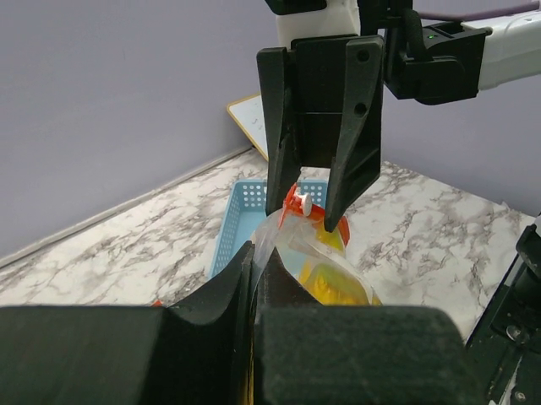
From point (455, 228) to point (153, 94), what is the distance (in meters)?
0.731

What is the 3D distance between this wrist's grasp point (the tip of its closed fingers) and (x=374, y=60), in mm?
139

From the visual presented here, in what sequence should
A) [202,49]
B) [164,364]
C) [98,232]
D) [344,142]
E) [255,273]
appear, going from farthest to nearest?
[202,49]
[98,232]
[344,142]
[255,273]
[164,364]

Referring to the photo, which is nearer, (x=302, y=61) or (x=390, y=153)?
(x=302, y=61)

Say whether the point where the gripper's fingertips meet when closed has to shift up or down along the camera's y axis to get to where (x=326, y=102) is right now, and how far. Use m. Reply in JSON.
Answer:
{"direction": "up", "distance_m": 0.095}

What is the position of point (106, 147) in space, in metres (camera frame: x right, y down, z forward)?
(-0.372, -0.133, 0.731)

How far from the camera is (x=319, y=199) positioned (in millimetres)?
702

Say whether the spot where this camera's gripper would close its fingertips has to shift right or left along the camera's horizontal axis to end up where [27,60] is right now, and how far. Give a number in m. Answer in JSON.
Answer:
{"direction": "left", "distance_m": 0.420}

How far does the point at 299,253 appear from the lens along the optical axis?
0.189 m

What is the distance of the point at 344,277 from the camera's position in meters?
0.196

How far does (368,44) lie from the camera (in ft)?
0.653

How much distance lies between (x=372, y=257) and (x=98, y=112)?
2.081ft

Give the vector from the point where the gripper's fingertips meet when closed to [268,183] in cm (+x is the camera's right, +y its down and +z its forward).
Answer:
(0.4, -3.5, 7.9)

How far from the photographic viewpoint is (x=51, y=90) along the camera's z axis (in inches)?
24.10

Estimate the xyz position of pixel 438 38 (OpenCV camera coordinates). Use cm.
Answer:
(13.6, -14.0, 27.1)

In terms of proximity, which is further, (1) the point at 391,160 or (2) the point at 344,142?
(1) the point at 391,160

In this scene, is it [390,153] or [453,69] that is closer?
[453,69]

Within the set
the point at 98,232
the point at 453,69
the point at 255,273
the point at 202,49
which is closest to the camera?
the point at 255,273

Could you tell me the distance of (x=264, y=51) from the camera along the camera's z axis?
0.229 meters

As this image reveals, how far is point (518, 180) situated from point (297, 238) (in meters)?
0.785

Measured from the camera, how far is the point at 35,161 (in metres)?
0.645

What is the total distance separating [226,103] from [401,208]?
21.11 inches

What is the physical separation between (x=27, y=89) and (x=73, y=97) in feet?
0.242

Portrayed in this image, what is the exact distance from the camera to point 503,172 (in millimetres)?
764

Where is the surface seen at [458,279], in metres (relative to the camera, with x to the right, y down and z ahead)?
(0.335, 0.132, 0.595)

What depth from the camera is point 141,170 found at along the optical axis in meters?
0.819

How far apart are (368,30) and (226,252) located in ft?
1.431
